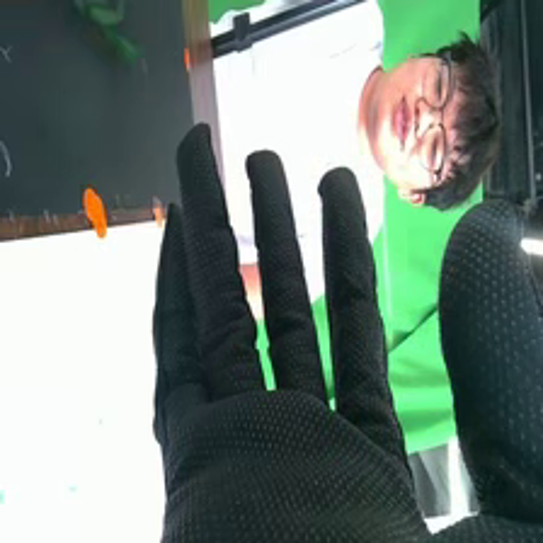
From this vantage point, how far off is the spot at x=437, y=255, in cm?
About 129.5 centimetres

From the camera, how far is the spot at x=69, y=507, in cm?
About 15.9 centimetres

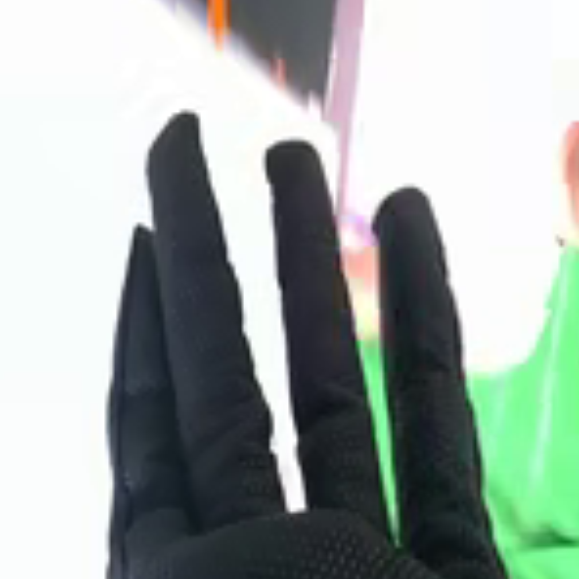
From this vantage point, how far off is the spot at x=557, y=514, in cm?
About 125.6 centimetres

From the camera, how far is the spot at x=25, y=150, in cm?
About 12.7 centimetres

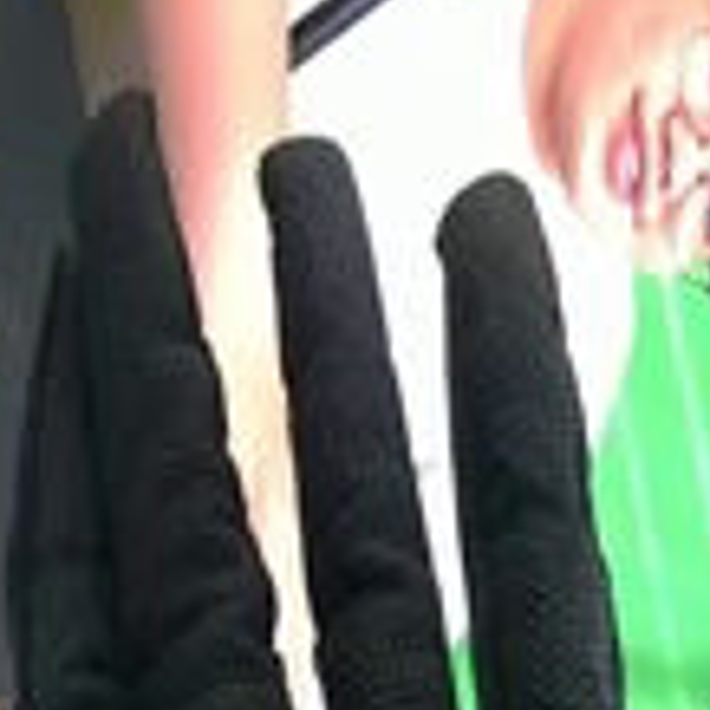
From this vantage point, how far off is the spot at x=29, y=179, in cm?
About 34.2 centimetres

From the camera, how far is the spot at x=3, y=693, in cm?
About 25.9 centimetres

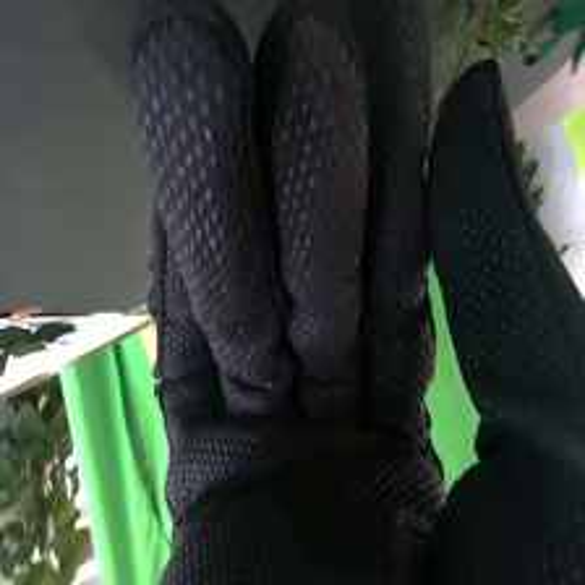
From this vantage point, how far off is the spot at x=103, y=285, in cm?
About 19.1 centimetres

From the camera, how far is the spot at x=35, y=317, in cm?
About 20.4 centimetres

